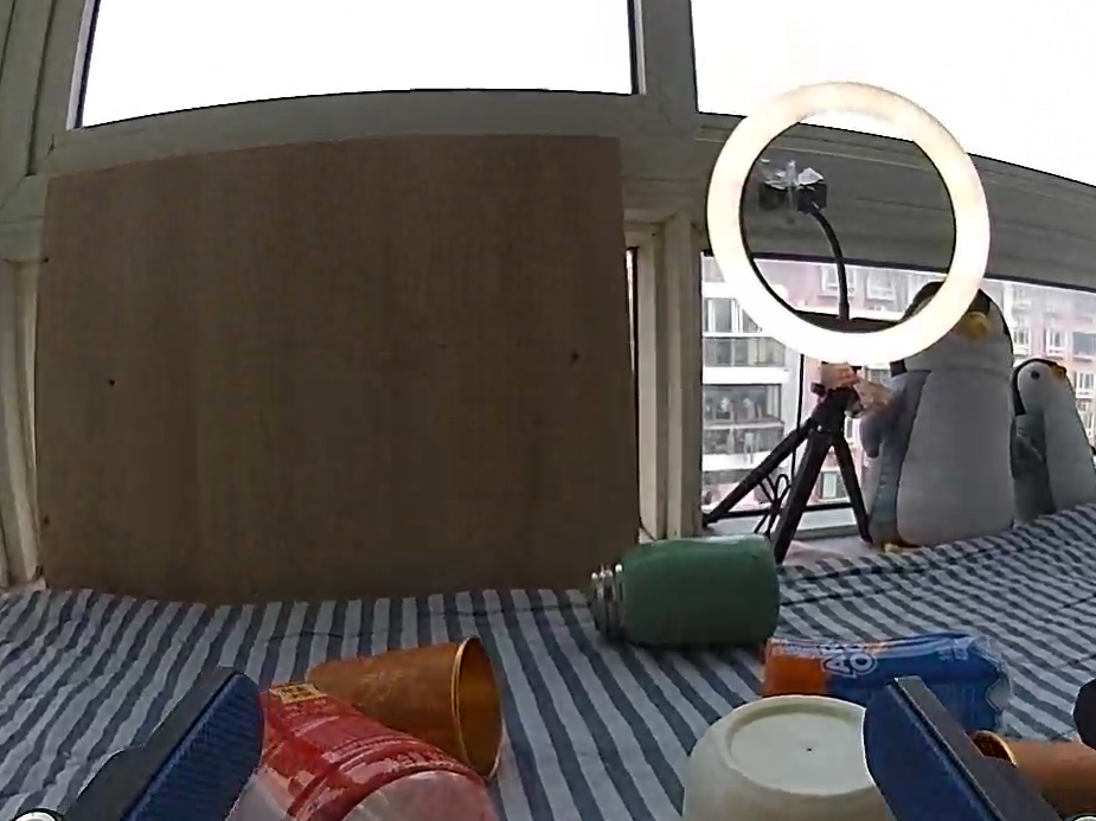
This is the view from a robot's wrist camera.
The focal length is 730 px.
Q: With equal real widths, which would appear wider in the image: the orange-brown cup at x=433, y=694 or the green flask?
A: the orange-brown cup
Q: In a depth image where larger numbers mean farther from the camera, which would have the larger value, the orange-brown cup or the green flask?
A: the green flask
Q: Horizontally speaking, is the orange-brown cup between the green flask and the right edge of the image?
A: no
Q: After img = np.fliplr(img), which side of the green flask is the orange-brown cup on, right or left?
A: right
